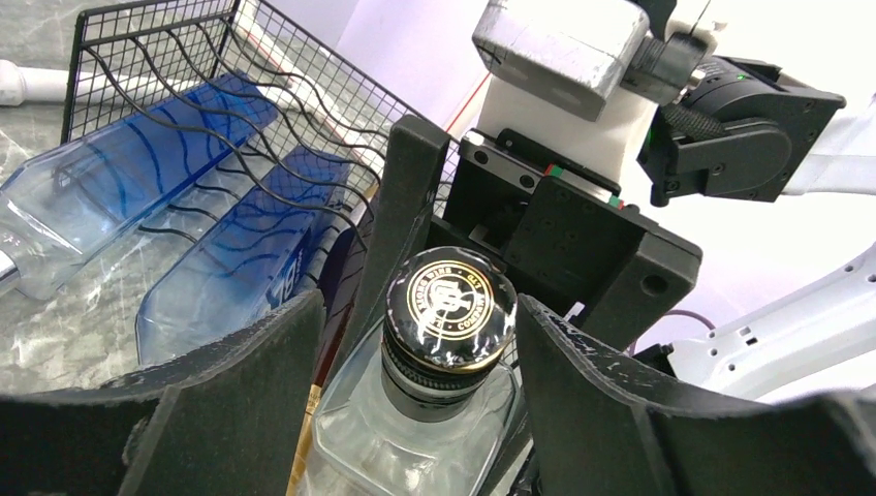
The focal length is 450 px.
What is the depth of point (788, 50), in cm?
53.9
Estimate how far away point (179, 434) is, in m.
0.066
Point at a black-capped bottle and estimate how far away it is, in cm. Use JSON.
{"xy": [424, 362], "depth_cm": 9.1}
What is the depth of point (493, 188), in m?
0.183
